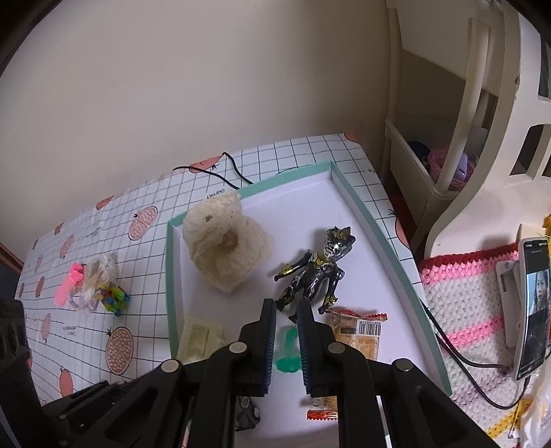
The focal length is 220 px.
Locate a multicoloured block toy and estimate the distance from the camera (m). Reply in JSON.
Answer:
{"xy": [116, 298], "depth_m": 0.227}

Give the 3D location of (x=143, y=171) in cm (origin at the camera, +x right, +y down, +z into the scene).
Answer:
(-30.1, -12.7, 43.5)

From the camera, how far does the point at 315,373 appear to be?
0.063m

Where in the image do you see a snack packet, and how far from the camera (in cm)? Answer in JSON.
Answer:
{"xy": [359, 332], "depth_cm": 14.9}

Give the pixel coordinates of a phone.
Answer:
[534, 307]

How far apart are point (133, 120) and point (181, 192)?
198mm

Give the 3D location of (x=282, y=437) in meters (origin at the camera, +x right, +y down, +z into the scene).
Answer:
(0.004, 0.184, 0.126)

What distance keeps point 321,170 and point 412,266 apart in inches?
6.30

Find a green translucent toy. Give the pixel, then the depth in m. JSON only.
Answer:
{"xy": [289, 354], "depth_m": 0.169}

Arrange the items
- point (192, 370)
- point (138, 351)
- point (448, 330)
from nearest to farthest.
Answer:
point (192, 370)
point (448, 330)
point (138, 351)

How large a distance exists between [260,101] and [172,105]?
0.531 ft

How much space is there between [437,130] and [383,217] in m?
0.308

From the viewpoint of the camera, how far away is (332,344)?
7.3 cm

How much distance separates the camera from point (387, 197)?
260 mm

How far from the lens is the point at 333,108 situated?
363 mm

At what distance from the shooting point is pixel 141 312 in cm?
23.2

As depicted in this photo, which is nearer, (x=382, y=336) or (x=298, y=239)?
(x=382, y=336)

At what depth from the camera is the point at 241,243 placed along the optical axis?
22.2 centimetres

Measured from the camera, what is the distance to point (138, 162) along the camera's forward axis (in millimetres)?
415

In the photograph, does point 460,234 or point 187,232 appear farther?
point 187,232

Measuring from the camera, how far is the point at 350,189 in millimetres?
239
